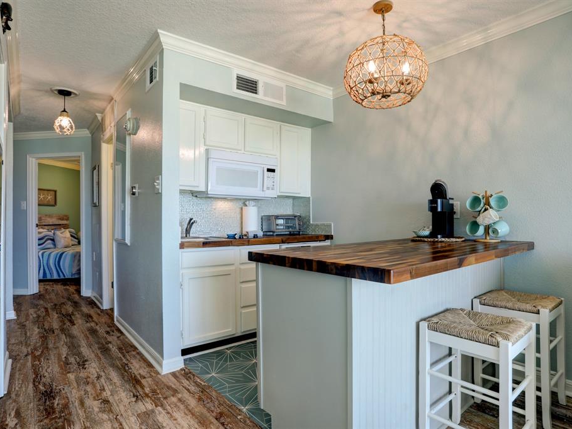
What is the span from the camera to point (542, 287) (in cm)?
217

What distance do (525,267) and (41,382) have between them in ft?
10.6

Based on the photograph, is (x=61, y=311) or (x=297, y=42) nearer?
(x=297, y=42)

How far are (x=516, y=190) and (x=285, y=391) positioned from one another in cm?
190

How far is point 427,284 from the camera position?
5.29 feet

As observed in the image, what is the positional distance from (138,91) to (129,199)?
922 mm

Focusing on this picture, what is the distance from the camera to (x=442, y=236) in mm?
2322

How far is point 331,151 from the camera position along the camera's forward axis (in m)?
3.61

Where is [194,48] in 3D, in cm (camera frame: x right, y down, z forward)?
(-67, -122, 263)

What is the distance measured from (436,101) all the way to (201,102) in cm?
190

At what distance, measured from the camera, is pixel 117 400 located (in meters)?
2.13

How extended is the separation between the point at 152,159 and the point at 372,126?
6.16 feet

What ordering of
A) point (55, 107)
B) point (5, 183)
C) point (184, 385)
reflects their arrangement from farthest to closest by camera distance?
point (55, 107) → point (5, 183) → point (184, 385)

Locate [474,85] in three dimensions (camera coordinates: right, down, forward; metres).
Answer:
(1.33, -0.91, 2.48)

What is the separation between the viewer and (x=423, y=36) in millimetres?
2505

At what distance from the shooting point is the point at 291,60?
2881mm

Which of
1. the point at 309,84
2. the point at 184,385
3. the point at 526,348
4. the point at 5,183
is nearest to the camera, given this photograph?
the point at 526,348

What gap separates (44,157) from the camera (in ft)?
17.1

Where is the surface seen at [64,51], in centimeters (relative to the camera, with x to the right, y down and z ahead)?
(-163, -121, 267)

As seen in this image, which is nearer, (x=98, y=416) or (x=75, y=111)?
(x=98, y=416)

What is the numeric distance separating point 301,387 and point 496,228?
1588 mm

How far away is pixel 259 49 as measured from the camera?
8.88ft
